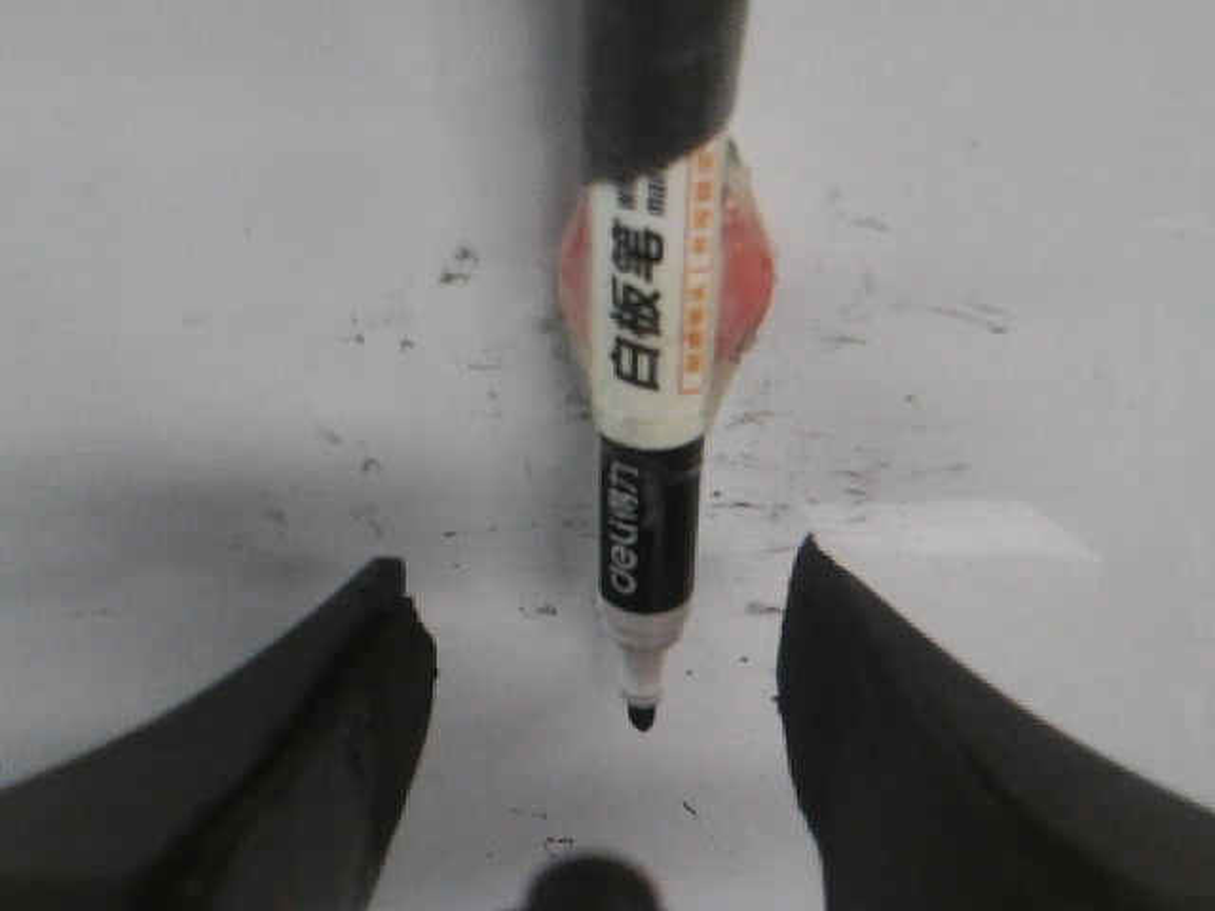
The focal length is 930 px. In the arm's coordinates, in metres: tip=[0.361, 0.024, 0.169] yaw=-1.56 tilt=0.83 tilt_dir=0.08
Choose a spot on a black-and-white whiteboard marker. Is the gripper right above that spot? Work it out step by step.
Black-and-white whiteboard marker: pixel (648, 378)
Going straight down, the gripper lands at: (622, 764)
Error right in the image: about 0.006 m
Error up in the image: about 0.034 m
Image right, in the arm's axes = (cos(yaw), sin(yaw)) = (cos(-1.56), sin(-1.56)) = (0.011, -1.000)
Image up, in the arm's axes = (-sin(yaw), cos(yaw)) = (1.000, 0.011)
Move = error right * image right + error up * image up = 0.006 * (0.011, -1.000) + 0.034 * (1.000, 0.011) = (0.034, -0.006) m
Target = tip + move = (0.361, 0.024) + (0.034, -0.006) = (0.395, 0.018) m
Length of the move = sqrt(0.034^2 + (-0.006)^2) = 0.035 m
Lined up (within 0.02 m)? 0.035 >= 0.02, so no
